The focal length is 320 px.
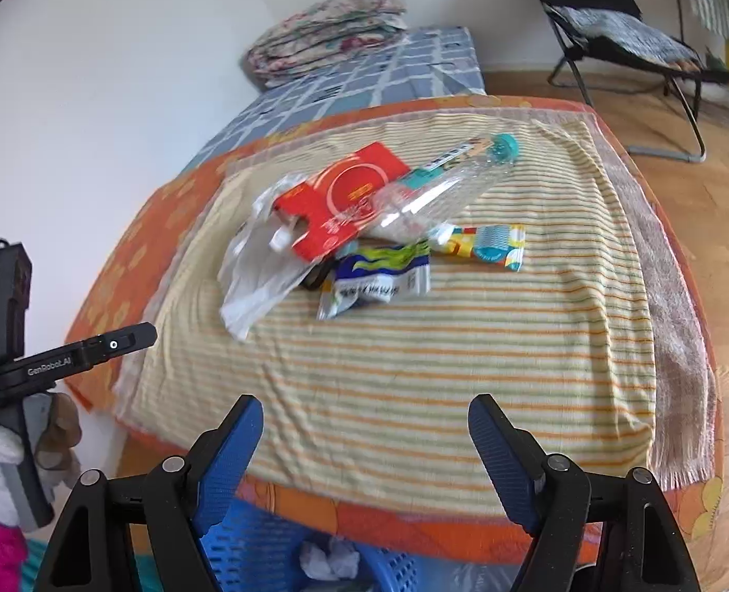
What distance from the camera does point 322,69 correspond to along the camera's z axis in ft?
3.69

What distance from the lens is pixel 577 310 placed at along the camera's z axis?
0.660ft

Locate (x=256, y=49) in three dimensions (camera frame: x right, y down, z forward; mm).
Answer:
(-482, -1119, 1065)

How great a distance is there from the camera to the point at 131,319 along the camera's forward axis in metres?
0.43

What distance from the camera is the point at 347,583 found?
318 mm

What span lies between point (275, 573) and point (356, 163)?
0.55m

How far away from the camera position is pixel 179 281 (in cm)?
38.6

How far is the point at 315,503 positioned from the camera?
0.19 m

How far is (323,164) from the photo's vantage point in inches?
16.95

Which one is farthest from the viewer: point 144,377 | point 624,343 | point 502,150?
point 144,377

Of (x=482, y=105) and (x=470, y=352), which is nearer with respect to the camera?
(x=470, y=352)

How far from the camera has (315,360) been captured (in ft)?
0.83

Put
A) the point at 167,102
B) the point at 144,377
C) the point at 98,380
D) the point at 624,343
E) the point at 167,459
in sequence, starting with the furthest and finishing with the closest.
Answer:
the point at 167,102 > the point at 98,380 > the point at 144,377 > the point at 624,343 > the point at 167,459

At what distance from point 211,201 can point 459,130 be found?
1.424 ft

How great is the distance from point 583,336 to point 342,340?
18.6 centimetres

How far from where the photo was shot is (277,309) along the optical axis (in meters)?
0.30

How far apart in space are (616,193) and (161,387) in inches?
21.40

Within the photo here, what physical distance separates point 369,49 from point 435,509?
4.867ft

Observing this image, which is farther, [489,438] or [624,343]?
[624,343]

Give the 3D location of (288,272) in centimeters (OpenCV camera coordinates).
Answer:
(-7.0, -2.2, 29.0)

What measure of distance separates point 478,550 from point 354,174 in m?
0.32

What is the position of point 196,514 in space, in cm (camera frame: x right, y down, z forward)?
(-4.1, 5.2, 5.6)
